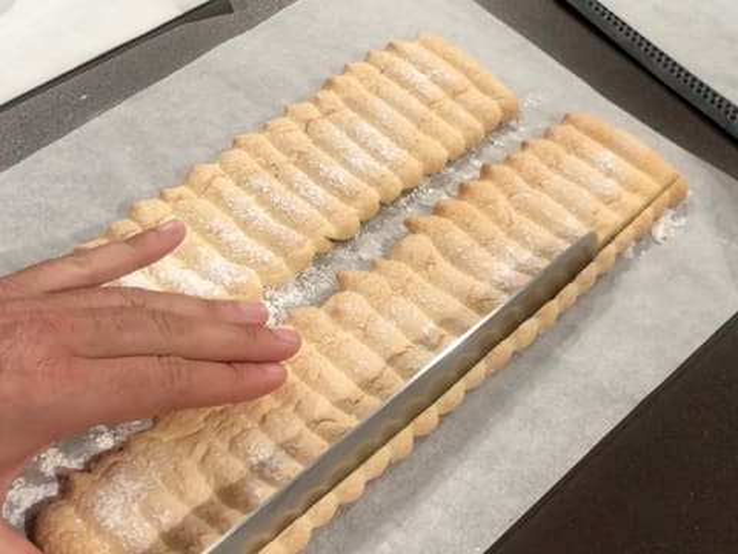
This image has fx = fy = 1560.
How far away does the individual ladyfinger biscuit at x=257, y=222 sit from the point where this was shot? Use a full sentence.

The distance from the camera to the individual ladyfinger biscuit at x=257, y=222 is 60.4 cm.

